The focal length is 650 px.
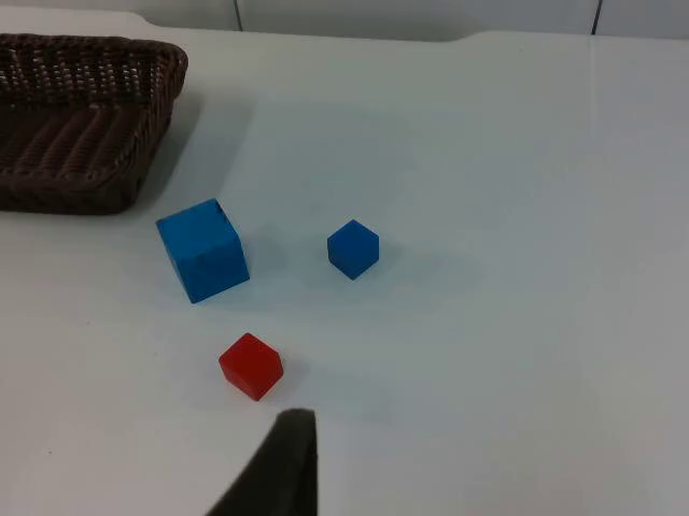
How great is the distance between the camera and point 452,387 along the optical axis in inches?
17.38

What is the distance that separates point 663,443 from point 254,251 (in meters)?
0.323

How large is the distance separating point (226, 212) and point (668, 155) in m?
0.388

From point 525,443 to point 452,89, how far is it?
38.5 centimetres

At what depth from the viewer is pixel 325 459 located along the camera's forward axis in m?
0.413

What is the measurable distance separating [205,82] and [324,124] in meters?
0.152

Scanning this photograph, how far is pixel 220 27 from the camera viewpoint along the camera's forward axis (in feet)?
2.606

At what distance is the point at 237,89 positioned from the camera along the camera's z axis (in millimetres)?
686

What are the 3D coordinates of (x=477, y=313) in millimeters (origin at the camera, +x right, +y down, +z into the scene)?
(98, 27, 481)

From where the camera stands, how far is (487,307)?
1.587ft

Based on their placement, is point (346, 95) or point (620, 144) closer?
point (620, 144)

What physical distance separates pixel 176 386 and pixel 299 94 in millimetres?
350

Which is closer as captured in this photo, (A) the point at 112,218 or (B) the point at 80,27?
(A) the point at 112,218

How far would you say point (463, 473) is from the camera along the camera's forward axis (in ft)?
1.319

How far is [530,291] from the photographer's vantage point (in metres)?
0.491

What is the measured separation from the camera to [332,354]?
46.5 centimetres

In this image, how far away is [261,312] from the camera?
493 mm

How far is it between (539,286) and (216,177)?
0.299 meters

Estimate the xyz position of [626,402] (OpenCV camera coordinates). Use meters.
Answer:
(0.182, 0.082, 0.427)

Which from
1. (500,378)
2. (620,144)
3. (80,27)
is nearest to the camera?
(500,378)

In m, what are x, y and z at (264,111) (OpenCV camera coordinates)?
(-0.079, -0.166, 0.659)

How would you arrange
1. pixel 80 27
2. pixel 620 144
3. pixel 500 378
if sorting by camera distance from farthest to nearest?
pixel 80 27, pixel 620 144, pixel 500 378

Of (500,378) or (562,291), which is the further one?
(562,291)
